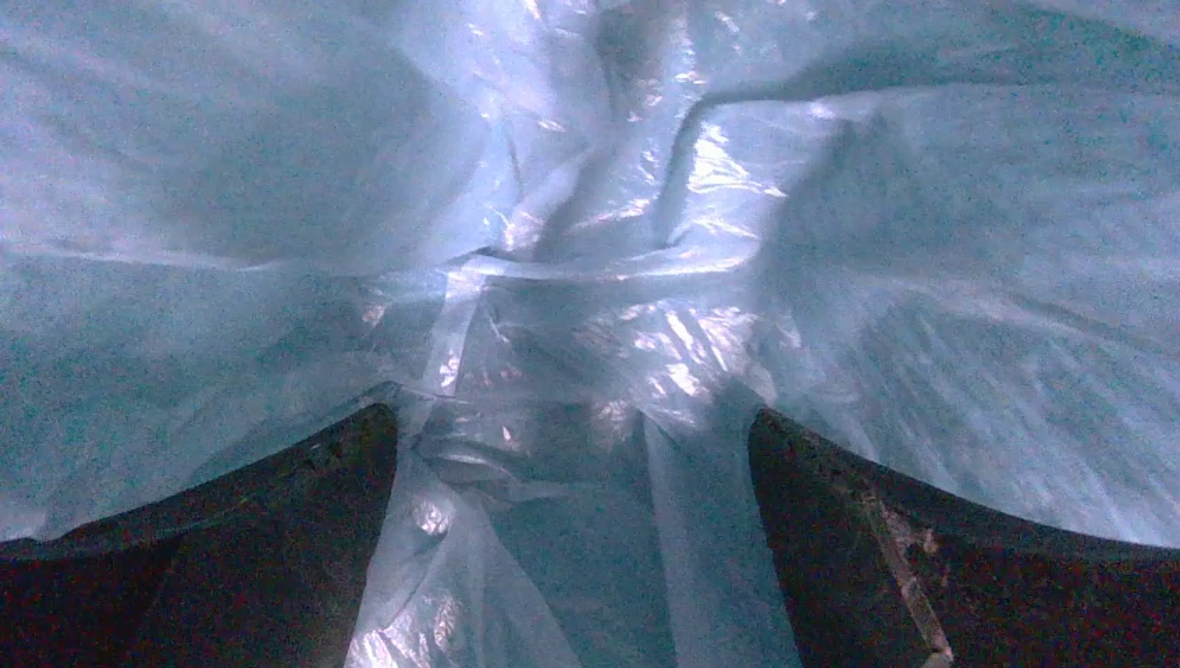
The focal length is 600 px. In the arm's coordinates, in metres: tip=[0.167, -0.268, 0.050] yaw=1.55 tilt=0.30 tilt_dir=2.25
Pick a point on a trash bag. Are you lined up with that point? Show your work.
Trash bag: pixel (579, 226)
Where the gripper would land: (569, 411)
Offset right in the picture ≈ 0.005 m
Offset up in the picture ≈ 0.047 m
Picture right, in the arm's axes = (cos(yaw), sin(yaw)) = (cos(1.55), sin(1.55)) = (0.021, 1.000)
Picture up, in the arm's axes = (-sin(yaw), cos(yaw)) = (-1.000, 0.021)
Move = offset right × picture right + offset up × picture up = 0.005 × (0.021, 1.000) + 0.047 × (-1.000, 0.021) = (-0.047, 0.006) m
Target = tip + move = (0.167, -0.268) + (-0.047, 0.006) = (0.120, -0.262) m
Distance to move = √((-0.047)² + 0.006²) = 0.047 m
Lined up (within 0.02 m)? 0.047 ≥ 0.02, so no
